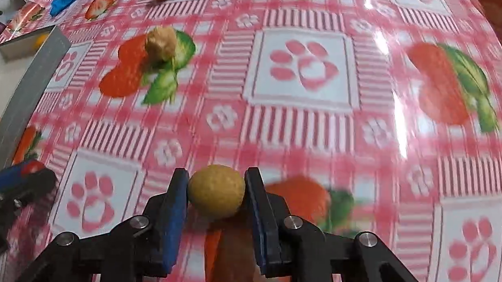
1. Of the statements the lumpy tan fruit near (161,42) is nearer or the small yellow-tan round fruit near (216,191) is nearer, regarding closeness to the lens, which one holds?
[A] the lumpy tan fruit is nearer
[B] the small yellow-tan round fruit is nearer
[B] the small yellow-tan round fruit is nearer
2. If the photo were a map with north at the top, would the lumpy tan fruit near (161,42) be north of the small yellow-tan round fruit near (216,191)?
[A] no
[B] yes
[B] yes
